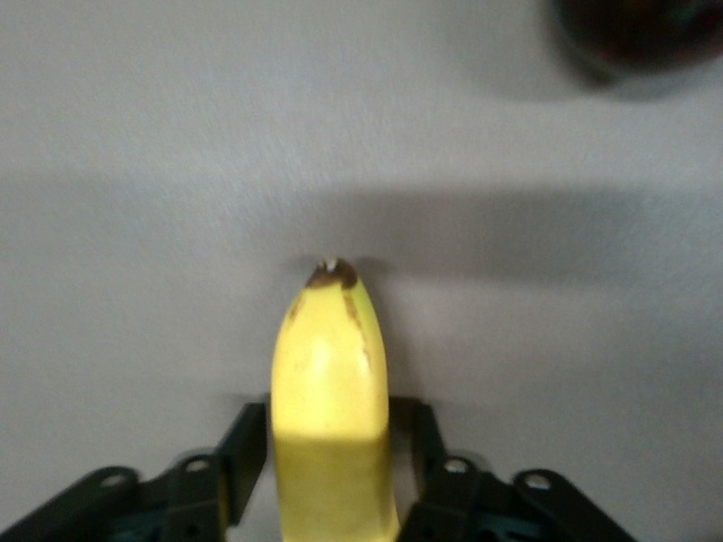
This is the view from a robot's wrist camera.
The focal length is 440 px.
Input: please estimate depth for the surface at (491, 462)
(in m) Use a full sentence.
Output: The surface at (491, 462) has a depth from the camera of 0.157 m.
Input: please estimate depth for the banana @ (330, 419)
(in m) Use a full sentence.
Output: The banana @ (330, 419) has a depth from the camera of 0.126 m.
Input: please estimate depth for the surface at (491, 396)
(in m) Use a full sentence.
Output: The surface at (491, 396) has a depth from the camera of 0.154 m.
